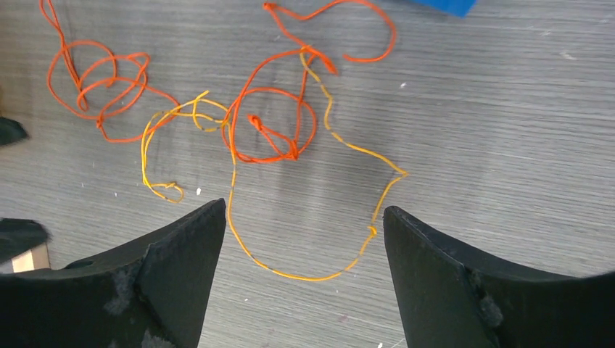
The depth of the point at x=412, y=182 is 8.5 inches.
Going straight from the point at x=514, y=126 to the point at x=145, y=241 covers 8.4 inches.
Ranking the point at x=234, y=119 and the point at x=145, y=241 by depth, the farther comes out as the point at x=234, y=119.
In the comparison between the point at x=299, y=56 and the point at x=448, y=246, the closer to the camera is the point at x=448, y=246.
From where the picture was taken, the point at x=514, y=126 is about 7.8 inches away.
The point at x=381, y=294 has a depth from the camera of 9.2 inches.
